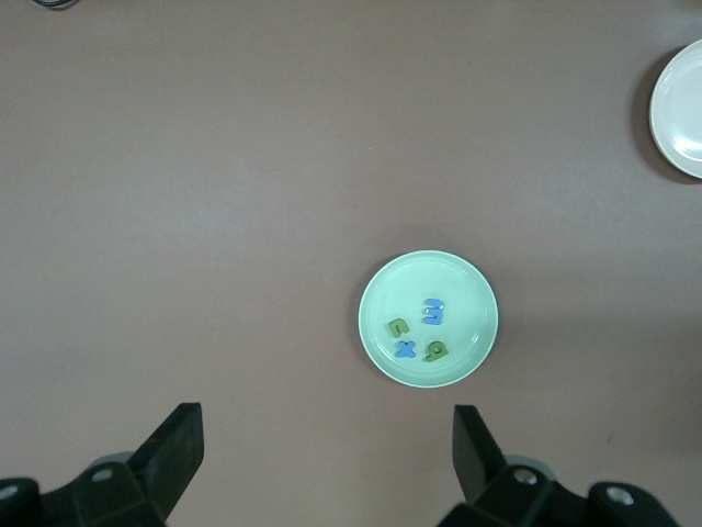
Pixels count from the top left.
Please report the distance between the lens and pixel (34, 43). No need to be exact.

24 inches

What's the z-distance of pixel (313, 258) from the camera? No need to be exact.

25 inches

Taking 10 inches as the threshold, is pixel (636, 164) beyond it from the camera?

yes

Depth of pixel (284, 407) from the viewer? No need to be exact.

26 inches

